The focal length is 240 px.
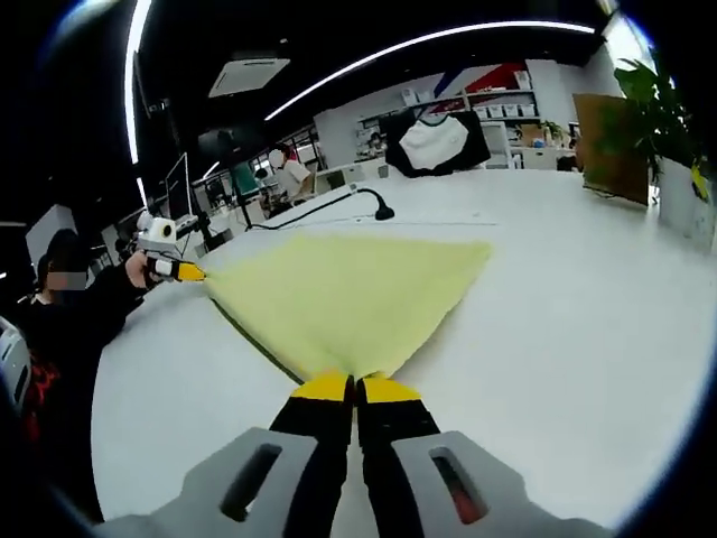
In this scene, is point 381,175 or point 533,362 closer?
point 533,362

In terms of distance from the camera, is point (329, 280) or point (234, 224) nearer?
point (329, 280)

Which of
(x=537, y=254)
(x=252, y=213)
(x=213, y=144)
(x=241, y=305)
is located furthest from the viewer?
(x=252, y=213)

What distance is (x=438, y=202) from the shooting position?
45.3 cm

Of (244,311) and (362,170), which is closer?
(244,311)

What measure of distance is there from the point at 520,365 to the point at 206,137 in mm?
2426

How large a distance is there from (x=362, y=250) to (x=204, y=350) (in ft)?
0.76

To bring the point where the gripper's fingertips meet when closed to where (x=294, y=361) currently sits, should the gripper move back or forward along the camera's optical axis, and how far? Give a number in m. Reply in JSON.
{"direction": "forward", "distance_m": 0.025}

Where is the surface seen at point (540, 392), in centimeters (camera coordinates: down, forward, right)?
(6.9, 8.7, 10.3)

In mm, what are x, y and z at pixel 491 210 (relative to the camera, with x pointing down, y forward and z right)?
(-99, 347, 231)

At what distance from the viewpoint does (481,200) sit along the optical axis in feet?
1.34

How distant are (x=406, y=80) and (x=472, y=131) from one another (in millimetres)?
4951

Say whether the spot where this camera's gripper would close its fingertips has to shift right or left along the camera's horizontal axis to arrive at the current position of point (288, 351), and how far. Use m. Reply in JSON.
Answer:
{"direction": "left", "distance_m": 0.061}

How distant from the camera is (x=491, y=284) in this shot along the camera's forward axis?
7.33 inches

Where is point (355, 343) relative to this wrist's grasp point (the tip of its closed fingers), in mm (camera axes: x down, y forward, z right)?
(-4, 27, -11)

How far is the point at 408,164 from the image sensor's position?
926 millimetres

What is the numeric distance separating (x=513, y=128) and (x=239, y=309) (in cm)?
496.3

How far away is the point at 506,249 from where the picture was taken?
22.8cm

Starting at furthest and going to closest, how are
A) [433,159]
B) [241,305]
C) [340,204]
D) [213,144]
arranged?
[213,144] > [433,159] > [340,204] > [241,305]

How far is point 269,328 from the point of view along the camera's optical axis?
19.5cm

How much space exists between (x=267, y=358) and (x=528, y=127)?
3.06 m

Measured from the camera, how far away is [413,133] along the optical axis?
922mm

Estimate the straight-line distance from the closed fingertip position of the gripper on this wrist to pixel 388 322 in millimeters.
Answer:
46

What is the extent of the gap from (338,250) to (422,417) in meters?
0.28

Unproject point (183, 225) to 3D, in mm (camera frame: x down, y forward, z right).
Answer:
(-144, 636, -586)

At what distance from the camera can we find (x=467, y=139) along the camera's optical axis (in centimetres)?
77.0

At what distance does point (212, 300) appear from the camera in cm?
30.9
